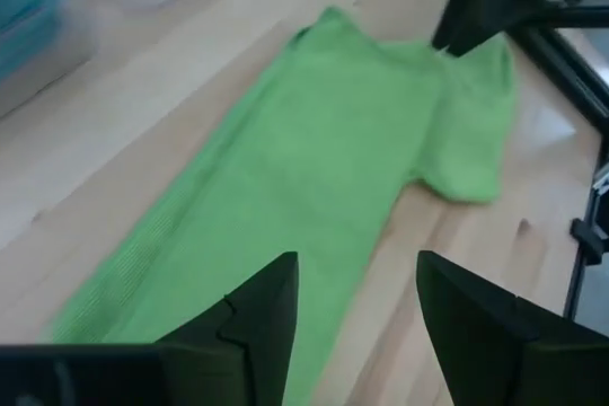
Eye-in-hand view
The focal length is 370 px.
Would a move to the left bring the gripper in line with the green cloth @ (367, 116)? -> No
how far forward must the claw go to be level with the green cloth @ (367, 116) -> That'd be 243 millimeters.
